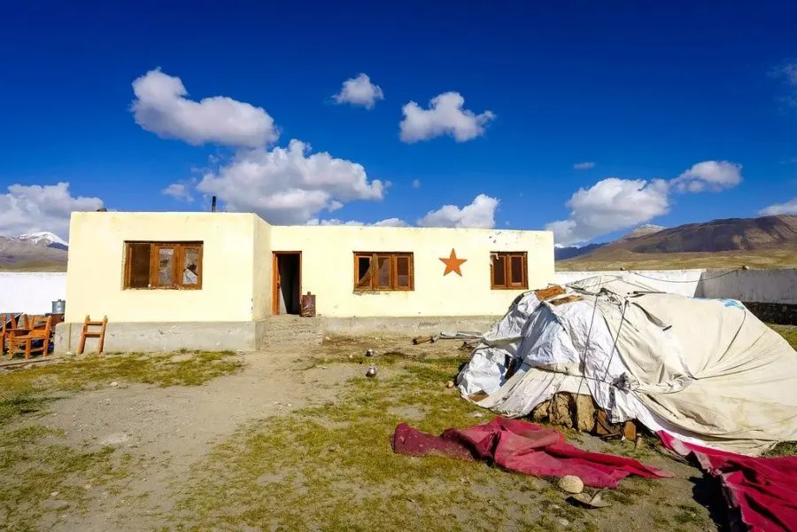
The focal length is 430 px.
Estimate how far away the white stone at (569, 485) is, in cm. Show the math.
Opposite edges: (558, 484), (584, 484)
Physical size ≈ 24.8 cm
Apparent size = 584 - 558 = 26 px
Distance from the camera = focal length * physical size / apparent size = 430 * 24.8 / 26 = 410.2 cm
